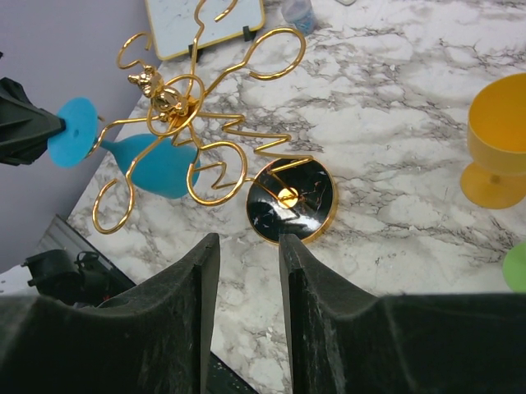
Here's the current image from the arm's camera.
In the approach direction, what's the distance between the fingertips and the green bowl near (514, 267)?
approx. 9.3 cm
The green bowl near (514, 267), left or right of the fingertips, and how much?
right 30.4 cm
